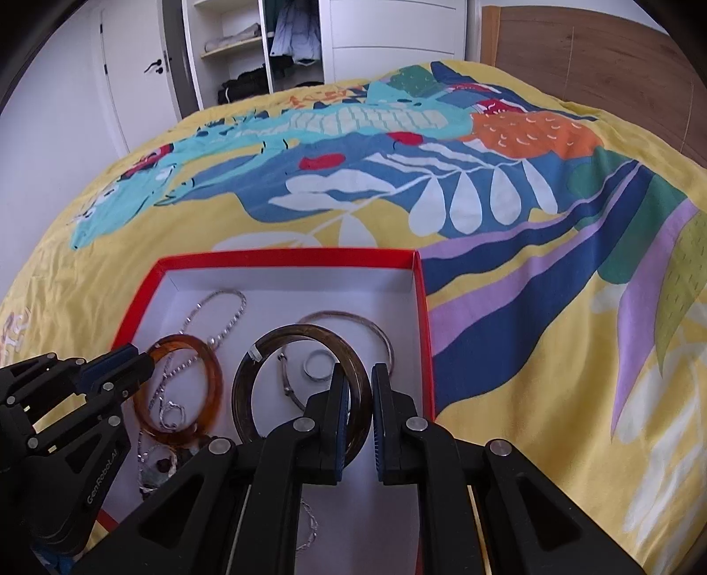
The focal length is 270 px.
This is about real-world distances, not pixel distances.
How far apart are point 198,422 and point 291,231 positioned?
0.562 feet

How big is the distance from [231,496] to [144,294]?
182 millimetres

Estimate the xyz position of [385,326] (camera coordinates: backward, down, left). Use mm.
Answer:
(-171, 15, -16)

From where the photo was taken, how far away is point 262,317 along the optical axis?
0.593 ft

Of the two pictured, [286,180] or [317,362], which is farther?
[286,180]

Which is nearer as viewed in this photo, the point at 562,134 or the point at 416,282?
the point at 416,282

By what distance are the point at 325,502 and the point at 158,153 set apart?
0.829 meters

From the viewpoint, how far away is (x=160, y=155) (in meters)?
0.497

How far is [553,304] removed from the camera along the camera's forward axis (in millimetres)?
152

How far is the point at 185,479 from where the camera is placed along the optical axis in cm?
4.8

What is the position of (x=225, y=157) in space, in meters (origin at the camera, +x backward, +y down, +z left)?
(-0.378, -0.248, 0.230)

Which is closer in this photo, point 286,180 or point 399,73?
point 286,180

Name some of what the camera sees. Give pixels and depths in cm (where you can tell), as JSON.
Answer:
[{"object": "small ring", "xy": [317, 364]}, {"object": "dark brown bangle", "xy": [261, 349]}, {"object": "thin silver bracelet", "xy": [380, 332]}, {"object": "yellow dinosaur-print bed cover", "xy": [508, 398], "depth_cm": 13.4}]

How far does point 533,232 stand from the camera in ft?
0.681

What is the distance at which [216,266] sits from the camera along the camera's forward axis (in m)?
0.181

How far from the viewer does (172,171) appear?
393 mm

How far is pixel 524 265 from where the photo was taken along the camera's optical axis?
18.4cm

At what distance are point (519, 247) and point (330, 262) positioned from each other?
15.8 centimetres
